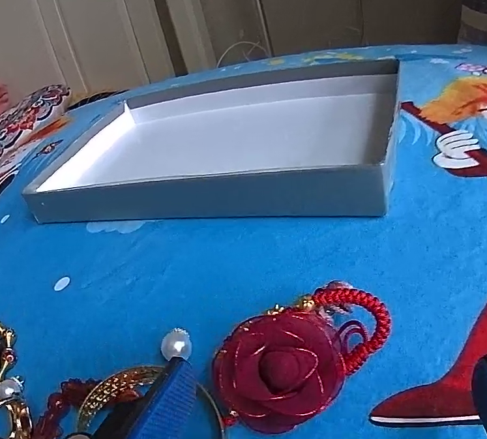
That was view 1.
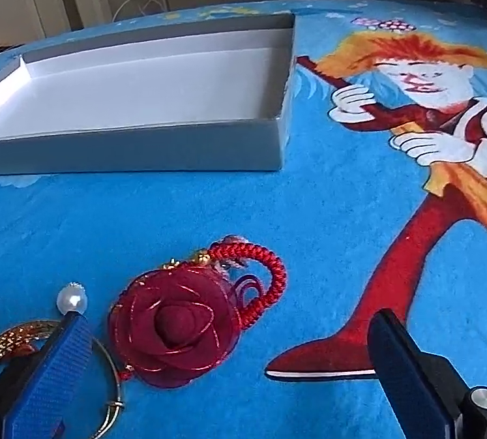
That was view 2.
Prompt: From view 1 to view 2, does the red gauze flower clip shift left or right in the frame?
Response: left

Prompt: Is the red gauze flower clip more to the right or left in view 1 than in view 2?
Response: right

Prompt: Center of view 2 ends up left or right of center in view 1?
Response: right

